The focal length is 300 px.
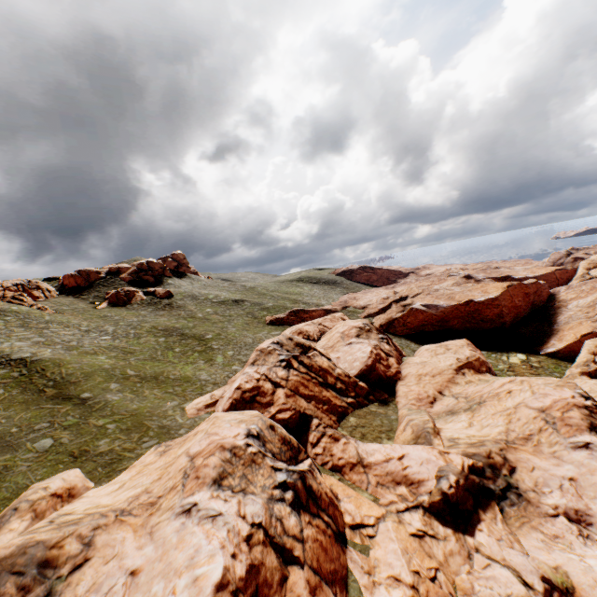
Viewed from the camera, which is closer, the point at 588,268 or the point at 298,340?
the point at 298,340

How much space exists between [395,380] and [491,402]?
1093cm

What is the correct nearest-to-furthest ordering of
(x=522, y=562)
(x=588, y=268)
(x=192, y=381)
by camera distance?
(x=522, y=562)
(x=192, y=381)
(x=588, y=268)

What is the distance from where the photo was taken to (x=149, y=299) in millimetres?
63156

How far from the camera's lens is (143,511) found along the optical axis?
54.7ft

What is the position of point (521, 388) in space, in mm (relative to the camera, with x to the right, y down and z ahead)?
(21284, 8576, 28438)

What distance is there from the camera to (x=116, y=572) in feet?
44.4

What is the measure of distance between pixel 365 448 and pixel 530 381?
57.6 feet

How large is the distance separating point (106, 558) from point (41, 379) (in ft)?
81.1

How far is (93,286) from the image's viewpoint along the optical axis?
66875 mm

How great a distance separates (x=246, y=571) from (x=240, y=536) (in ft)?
4.36

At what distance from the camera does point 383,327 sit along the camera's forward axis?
5859 cm

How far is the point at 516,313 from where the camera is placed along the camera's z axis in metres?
60.2

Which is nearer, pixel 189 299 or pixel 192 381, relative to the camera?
pixel 192 381

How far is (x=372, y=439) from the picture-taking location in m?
28.2

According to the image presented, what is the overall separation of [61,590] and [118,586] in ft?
9.68

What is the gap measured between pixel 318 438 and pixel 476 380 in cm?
2201

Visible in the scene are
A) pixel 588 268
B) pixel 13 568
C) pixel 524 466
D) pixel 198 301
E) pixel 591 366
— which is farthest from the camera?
pixel 588 268

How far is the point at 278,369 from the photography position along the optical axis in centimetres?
3112

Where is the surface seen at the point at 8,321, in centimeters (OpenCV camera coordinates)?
(-4169, 329, 4297)

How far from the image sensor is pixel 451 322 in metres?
58.0

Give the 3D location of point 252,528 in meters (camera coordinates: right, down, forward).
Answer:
(-2.19, 10.90, 14.15)

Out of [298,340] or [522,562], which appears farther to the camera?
[298,340]
